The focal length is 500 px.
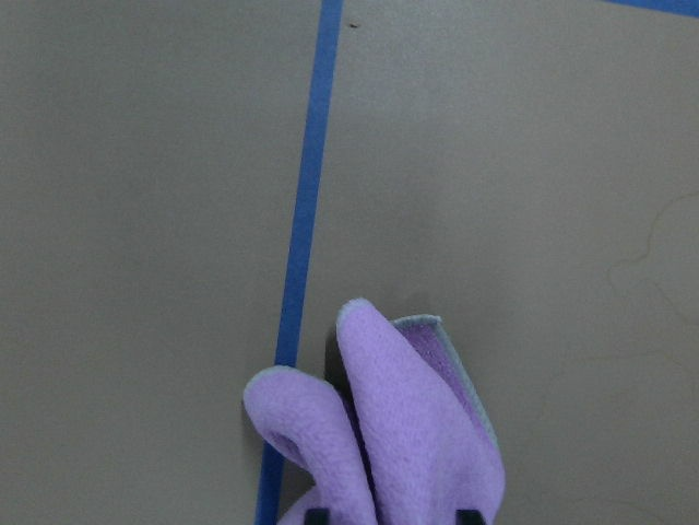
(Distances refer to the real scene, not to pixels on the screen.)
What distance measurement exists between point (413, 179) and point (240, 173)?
82mm

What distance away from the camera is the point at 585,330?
0.815ft

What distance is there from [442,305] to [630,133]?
0.128 m

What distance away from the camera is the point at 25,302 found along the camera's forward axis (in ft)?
0.739

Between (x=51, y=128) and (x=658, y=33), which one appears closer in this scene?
(x=51, y=128)

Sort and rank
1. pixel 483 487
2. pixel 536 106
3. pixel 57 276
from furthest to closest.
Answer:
pixel 536 106, pixel 57 276, pixel 483 487

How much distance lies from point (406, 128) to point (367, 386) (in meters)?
0.124

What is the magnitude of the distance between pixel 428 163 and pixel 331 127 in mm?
50

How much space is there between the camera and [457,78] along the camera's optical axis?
24.5cm

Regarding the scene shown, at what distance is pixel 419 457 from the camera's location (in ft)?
0.581

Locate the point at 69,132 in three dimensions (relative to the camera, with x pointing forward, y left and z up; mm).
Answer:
(228, 127, 58)

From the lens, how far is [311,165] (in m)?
0.238

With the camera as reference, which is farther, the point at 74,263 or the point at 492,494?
the point at 74,263

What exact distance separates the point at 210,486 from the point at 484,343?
144 mm

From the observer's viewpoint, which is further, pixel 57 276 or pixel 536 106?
pixel 536 106

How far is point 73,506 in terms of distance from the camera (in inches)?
8.89

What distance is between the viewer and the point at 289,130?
23.7 cm

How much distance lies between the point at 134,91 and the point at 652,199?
255mm

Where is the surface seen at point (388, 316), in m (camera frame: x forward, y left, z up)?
(0.240, -0.018, -0.027)

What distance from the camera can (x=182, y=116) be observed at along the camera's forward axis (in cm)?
23.3

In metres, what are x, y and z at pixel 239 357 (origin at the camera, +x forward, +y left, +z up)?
(0.234, 0.051, -0.044)

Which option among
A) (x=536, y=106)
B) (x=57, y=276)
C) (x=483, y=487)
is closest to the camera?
(x=483, y=487)

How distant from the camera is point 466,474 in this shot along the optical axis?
0.619 ft
